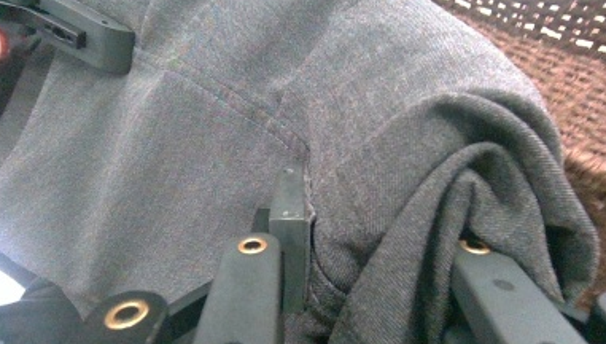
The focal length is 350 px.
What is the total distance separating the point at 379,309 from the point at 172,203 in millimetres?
116

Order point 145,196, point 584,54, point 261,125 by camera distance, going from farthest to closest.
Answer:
point 584,54, point 145,196, point 261,125

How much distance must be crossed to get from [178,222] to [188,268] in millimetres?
21

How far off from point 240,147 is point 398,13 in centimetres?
7.4

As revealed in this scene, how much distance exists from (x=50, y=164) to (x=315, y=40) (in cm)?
16.2

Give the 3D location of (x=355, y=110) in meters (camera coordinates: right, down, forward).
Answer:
(0.014, -0.016, 0.089)

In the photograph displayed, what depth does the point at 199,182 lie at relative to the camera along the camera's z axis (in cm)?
14.8

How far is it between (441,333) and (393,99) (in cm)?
5.1

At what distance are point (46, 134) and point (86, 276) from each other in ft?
0.271

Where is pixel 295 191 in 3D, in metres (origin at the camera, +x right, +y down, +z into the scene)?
(-0.002, 0.005, 0.089)

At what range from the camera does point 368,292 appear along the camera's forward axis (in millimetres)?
69

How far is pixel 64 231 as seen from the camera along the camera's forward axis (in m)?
0.186

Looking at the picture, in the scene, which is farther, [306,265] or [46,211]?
[46,211]

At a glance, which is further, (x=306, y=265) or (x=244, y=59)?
(x=244, y=59)

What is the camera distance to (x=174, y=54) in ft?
0.514

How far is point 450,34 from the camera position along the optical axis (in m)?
0.085

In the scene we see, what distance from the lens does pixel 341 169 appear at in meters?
0.082

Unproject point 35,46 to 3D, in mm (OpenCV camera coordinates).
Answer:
(-148, -69, 193)

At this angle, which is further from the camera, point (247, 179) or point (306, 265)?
point (247, 179)

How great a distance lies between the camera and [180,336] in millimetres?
65

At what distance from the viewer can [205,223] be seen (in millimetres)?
142

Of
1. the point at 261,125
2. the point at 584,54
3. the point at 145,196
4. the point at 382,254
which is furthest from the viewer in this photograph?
the point at 584,54

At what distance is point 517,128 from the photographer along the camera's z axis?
0.217ft
